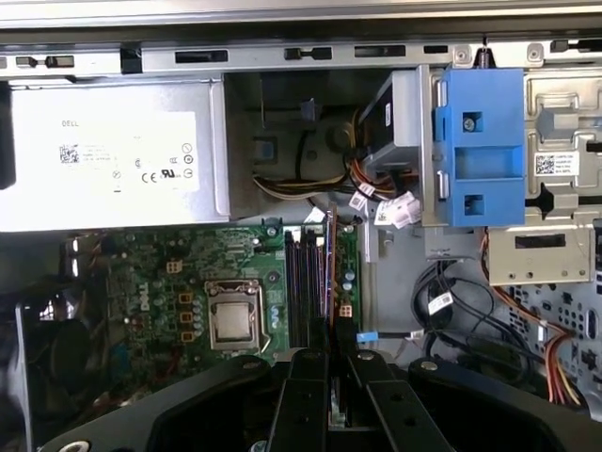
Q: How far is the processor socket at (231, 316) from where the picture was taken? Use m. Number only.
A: 0.348
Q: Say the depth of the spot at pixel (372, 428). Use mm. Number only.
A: 84
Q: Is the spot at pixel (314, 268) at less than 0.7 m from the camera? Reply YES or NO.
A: YES.
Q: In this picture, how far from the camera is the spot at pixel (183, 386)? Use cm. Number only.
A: 9.9
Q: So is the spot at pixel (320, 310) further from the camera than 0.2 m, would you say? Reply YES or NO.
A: YES.
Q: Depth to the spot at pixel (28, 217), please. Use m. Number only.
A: 0.203
